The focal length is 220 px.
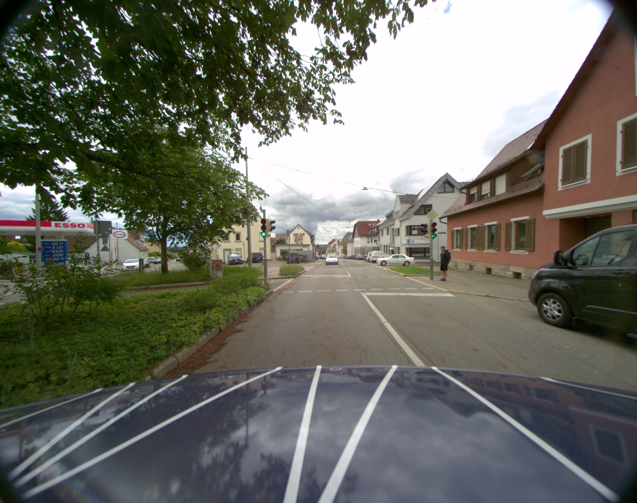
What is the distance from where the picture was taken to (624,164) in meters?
6.77

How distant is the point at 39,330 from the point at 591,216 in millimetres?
15443

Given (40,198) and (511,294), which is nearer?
(40,198)

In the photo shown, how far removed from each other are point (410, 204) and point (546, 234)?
24961mm

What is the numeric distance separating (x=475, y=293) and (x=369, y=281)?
4896mm

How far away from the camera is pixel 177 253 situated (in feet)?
39.1

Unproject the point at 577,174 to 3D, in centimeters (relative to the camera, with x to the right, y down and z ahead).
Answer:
(942, -289, 816)

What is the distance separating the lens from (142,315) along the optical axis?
4909 millimetres

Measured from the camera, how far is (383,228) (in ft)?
155

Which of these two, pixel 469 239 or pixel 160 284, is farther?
pixel 469 239

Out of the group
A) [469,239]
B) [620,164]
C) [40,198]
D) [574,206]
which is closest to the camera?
[40,198]

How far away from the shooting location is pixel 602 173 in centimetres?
741

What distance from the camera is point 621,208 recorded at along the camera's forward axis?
6932mm

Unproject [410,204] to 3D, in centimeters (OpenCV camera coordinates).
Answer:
(1362, -747, 3355)

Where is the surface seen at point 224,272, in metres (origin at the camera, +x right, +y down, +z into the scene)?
(-5.23, 0.99, 12.30)

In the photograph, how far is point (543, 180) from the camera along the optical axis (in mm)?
9973

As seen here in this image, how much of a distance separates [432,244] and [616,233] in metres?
23.4

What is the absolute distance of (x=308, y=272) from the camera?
17.6 metres

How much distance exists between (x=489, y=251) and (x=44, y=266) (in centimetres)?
1836

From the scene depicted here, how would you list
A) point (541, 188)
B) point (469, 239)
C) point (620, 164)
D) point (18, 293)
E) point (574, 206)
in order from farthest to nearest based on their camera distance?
point (469, 239), point (541, 188), point (574, 206), point (620, 164), point (18, 293)

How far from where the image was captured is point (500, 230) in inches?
496

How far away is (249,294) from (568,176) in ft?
40.6

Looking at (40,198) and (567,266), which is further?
(567,266)
